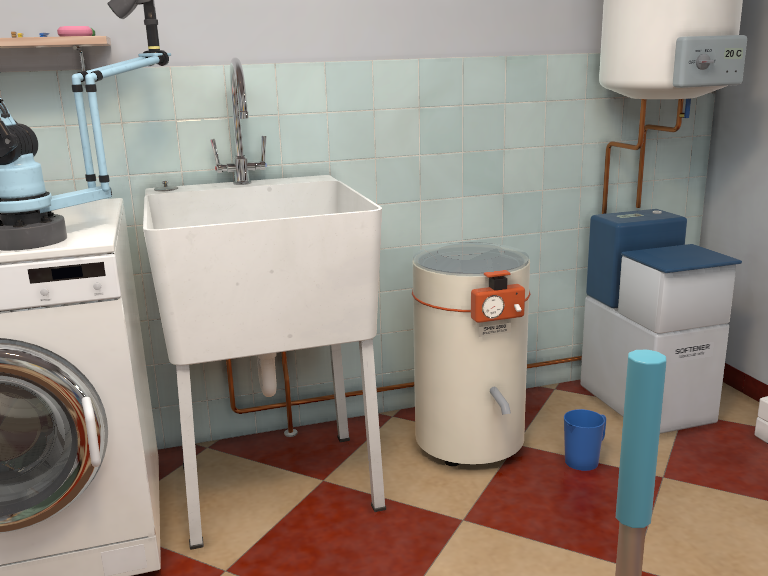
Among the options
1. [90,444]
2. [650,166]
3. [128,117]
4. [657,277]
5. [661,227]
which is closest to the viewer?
[90,444]

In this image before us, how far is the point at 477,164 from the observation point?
2.46 m

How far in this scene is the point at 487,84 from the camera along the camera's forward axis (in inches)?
93.92

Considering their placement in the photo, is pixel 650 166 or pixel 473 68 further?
pixel 650 166

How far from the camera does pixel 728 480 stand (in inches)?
84.69

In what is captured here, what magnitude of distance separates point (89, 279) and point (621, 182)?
1.86 meters

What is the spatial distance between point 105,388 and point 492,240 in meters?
1.40

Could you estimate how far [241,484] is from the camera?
2.20 metres

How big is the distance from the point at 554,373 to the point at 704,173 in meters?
0.93

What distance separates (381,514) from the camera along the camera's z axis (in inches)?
80.33

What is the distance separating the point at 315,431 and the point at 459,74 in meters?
1.27

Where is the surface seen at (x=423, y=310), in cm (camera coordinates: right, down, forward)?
(11.6, 6.6, 215.9)

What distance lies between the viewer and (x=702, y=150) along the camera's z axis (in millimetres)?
2698

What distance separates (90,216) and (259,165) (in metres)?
0.53

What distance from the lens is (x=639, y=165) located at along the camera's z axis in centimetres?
261.9

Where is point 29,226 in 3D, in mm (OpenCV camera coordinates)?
(-738, -128, 1531)

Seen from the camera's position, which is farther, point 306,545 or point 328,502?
point 328,502

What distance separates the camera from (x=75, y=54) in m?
2.02

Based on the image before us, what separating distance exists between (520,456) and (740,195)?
4.002 feet

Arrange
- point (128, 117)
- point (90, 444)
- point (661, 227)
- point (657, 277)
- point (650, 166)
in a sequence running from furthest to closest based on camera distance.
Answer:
point (650, 166) > point (661, 227) > point (657, 277) > point (128, 117) > point (90, 444)

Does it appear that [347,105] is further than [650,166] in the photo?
No

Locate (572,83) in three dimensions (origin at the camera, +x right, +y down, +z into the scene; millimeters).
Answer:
(633, -687, 2472)

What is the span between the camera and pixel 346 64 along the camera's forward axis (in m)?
2.24
